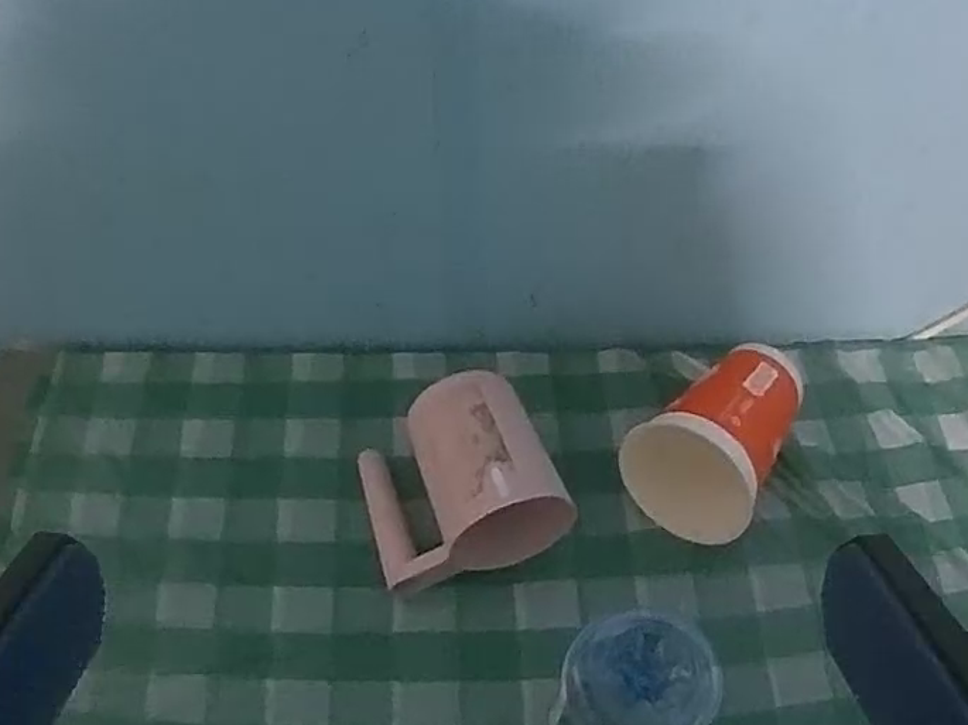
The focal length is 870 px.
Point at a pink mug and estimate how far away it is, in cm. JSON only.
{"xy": [499, 496], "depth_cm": 43.5}
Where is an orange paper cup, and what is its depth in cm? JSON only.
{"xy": [694, 465], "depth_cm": 46.0}
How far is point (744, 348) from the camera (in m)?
0.52
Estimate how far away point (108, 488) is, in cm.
51.5
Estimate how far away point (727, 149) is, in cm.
47.2
